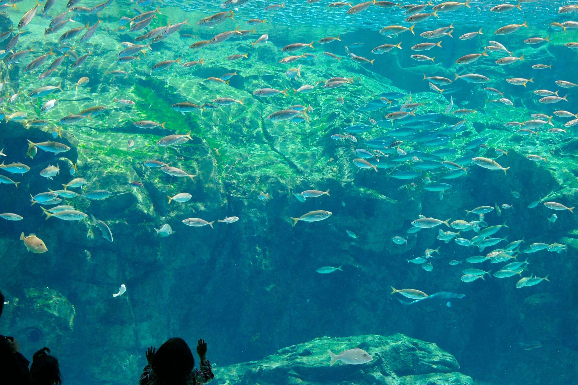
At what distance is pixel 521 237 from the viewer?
53.0 ft

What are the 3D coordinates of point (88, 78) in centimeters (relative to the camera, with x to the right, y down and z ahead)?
(-542, -310, 1843)

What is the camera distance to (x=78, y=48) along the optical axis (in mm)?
18974

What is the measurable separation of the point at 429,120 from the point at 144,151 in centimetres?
824

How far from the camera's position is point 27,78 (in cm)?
1894

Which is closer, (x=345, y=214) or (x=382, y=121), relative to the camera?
(x=345, y=214)

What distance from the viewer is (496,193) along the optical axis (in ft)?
54.2

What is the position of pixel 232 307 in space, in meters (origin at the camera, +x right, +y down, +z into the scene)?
(-1.52, 3.31, 17.49)

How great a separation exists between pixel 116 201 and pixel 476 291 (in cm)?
1037

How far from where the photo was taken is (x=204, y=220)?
14.6 m

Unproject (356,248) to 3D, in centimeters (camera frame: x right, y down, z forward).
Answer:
(194, 159, 1687)

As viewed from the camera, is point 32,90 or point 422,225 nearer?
point 422,225

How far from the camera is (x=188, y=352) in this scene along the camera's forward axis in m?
3.58

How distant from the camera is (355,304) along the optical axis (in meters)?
17.5

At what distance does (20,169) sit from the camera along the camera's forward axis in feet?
34.5

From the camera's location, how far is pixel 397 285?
57.3ft

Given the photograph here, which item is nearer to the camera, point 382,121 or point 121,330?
point 121,330

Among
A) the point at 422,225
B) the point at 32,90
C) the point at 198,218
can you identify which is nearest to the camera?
the point at 422,225

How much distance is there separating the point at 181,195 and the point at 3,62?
276 inches

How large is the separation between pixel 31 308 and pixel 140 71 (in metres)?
7.71

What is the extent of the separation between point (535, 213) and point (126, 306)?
11049mm

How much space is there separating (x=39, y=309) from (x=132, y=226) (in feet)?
8.91

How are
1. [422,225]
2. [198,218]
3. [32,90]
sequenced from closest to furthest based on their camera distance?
[422,225], [198,218], [32,90]
